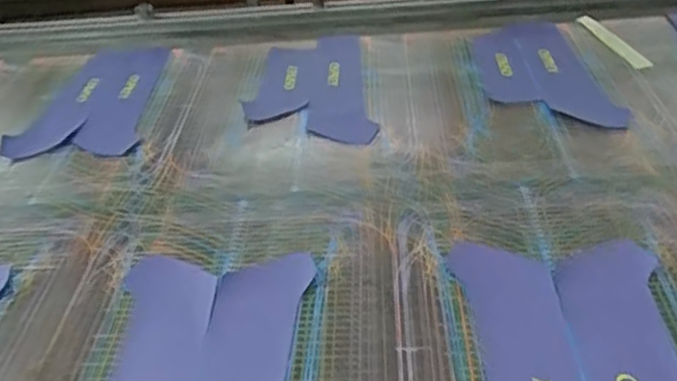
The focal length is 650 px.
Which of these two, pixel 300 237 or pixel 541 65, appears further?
pixel 541 65

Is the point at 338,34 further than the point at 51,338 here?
Yes

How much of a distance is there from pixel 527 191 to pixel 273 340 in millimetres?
378

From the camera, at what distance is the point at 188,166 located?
919 mm

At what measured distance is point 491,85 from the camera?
3.365ft

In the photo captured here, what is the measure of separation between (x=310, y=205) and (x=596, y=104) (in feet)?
1.511

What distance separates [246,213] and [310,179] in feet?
0.320

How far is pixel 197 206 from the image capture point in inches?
34.13

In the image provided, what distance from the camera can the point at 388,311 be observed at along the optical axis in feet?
2.296

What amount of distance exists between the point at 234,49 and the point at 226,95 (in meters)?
0.136

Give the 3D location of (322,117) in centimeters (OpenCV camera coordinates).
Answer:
(-2.4, -11.0, 98.3)

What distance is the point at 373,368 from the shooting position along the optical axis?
2.119ft

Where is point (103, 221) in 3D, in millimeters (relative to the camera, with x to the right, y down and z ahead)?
(-308, 41, 852)

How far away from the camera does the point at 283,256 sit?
2.547ft

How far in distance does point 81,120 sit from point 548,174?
726mm

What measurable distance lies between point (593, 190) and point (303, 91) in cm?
47.5

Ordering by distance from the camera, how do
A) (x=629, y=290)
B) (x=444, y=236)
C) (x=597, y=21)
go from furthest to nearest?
(x=597, y=21) → (x=444, y=236) → (x=629, y=290)

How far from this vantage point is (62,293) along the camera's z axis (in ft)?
2.495

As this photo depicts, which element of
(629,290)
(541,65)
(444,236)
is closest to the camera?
(629,290)

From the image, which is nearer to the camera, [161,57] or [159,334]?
[159,334]

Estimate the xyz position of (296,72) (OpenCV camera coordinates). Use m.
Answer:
(-0.071, -0.198, 1.091)

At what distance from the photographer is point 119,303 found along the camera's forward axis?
0.748 meters

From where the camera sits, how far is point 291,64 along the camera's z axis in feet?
3.639
